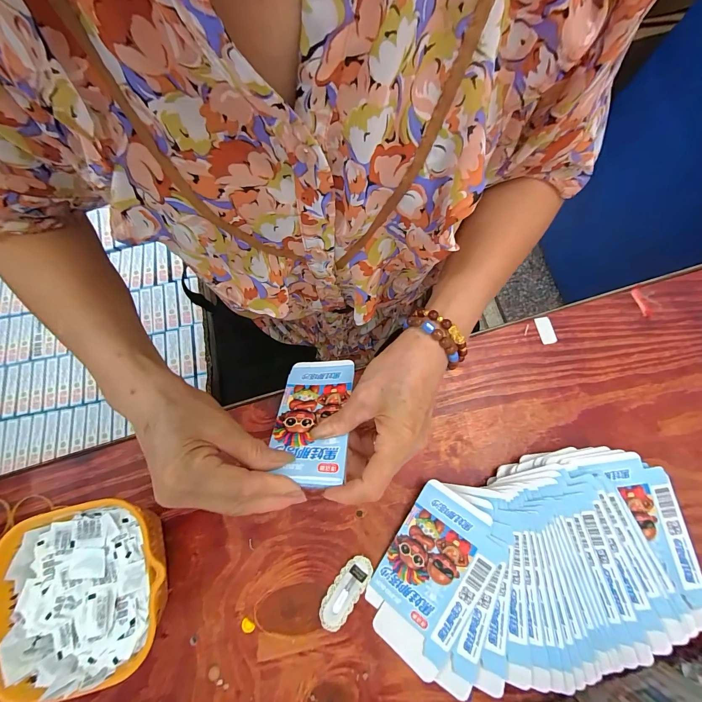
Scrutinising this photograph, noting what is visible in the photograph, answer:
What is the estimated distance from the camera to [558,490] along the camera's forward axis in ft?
0.962

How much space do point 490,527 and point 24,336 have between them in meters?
0.780

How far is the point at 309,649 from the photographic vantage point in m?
0.305

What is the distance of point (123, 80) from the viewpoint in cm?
14.8

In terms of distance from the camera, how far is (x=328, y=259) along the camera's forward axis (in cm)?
24.6

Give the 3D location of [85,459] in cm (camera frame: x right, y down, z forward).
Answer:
(-29.2, 12.0, 35.8)

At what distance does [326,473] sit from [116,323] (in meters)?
0.203

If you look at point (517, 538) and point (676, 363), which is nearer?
point (517, 538)

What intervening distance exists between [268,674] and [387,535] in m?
0.162

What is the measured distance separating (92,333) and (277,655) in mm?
328

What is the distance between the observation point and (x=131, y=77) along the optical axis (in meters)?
0.145

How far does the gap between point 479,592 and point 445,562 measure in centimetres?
3.4

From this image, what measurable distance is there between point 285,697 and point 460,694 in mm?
156

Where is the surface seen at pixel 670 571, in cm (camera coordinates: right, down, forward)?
(27.3, 18.8, 27.8)

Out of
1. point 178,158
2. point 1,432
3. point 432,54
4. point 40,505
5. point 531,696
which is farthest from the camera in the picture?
point 1,432

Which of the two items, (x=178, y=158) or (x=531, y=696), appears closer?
(x=178, y=158)

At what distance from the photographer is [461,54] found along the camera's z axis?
144 mm

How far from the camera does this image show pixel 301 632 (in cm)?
30.7

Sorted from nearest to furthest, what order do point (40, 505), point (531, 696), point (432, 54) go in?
point (432, 54) < point (531, 696) < point (40, 505)

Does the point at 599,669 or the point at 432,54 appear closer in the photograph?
the point at 432,54

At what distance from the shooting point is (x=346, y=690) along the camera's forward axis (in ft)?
0.972

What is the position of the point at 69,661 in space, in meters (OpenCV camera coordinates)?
(-0.231, 0.255, 0.267)

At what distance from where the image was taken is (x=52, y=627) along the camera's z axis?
277 millimetres
